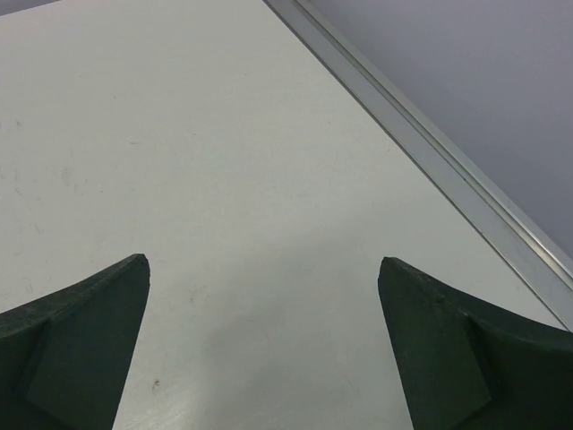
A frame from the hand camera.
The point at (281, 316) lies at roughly 23.1cm from the camera.
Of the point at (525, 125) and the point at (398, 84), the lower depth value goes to the point at (525, 125).
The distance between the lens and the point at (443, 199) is 27.9cm.
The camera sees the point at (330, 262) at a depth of 25.1cm.
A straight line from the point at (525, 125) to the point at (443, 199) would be 7.5cm long.
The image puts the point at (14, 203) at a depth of 26.8cm.
